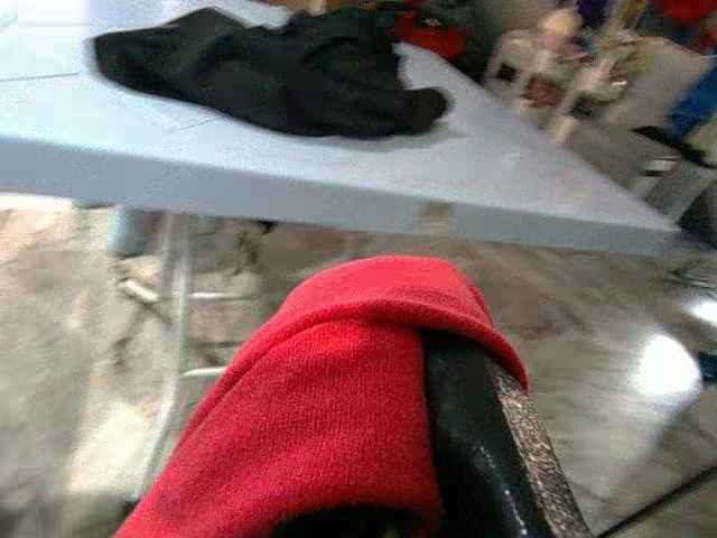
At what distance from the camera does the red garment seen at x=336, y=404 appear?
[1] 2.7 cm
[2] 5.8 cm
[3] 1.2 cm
2
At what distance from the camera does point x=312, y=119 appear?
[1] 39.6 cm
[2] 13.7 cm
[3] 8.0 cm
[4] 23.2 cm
1
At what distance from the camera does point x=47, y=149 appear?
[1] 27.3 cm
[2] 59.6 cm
1
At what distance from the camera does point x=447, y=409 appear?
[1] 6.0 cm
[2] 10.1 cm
1
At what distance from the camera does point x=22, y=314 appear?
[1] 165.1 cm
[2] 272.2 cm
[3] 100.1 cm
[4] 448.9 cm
3
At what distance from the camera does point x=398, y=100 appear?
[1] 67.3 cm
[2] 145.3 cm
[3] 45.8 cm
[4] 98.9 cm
3
